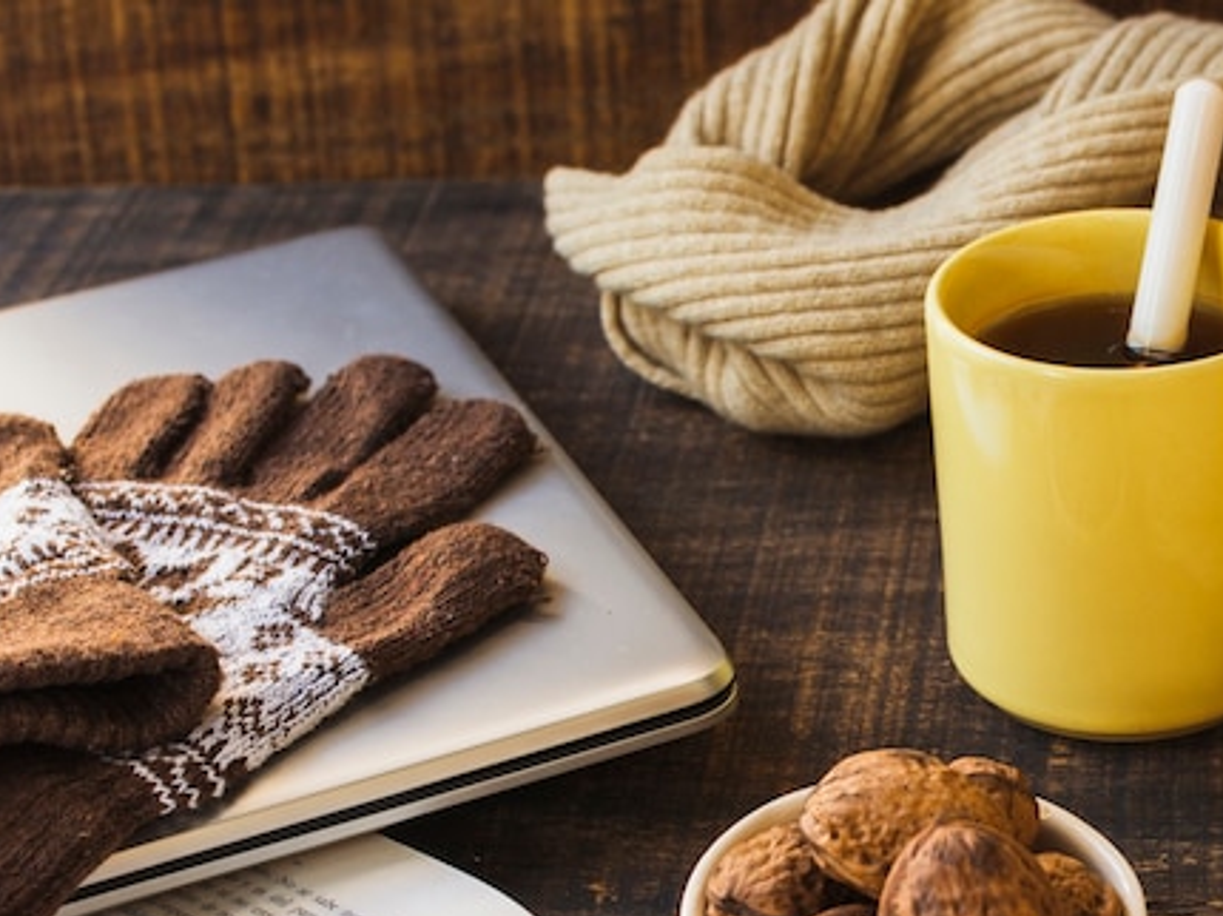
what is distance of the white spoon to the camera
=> 31 inches
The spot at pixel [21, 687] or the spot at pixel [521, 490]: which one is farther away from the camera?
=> The spot at pixel [521, 490]
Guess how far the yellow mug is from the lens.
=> 30 inches
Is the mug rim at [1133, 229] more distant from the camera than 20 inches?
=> Yes
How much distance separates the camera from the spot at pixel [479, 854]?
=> 31 inches
